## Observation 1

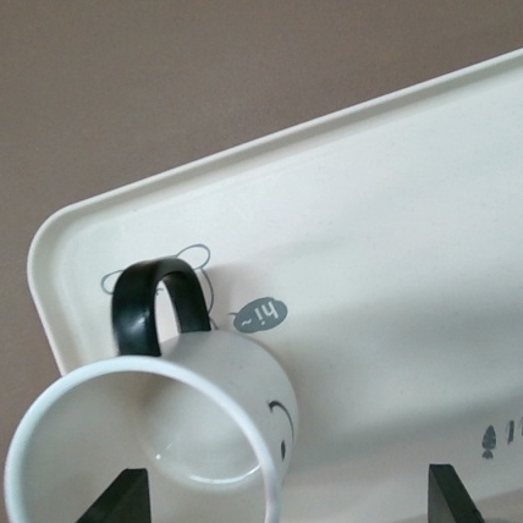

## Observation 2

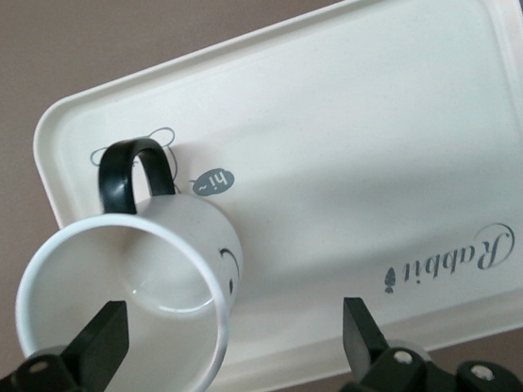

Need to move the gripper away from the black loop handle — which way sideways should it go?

Right

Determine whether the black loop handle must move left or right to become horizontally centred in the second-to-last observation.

Right

